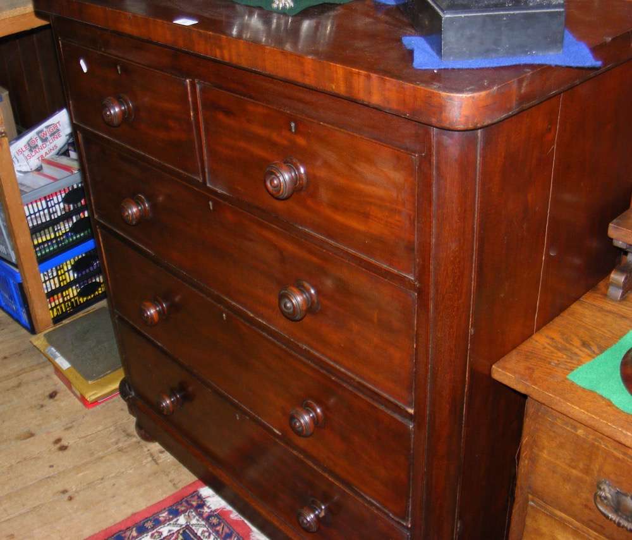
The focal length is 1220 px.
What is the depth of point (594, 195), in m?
2.234
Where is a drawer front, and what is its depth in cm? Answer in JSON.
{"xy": [265, 272], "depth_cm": 236.2}
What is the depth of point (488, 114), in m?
1.833
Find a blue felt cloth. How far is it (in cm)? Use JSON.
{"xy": [562, 59], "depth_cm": 190.7}
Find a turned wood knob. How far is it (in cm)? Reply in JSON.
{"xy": [285, 178], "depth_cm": 214.3}
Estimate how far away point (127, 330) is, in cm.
302.9
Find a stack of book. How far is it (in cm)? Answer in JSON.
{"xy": [84, 355], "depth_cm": 349.6}
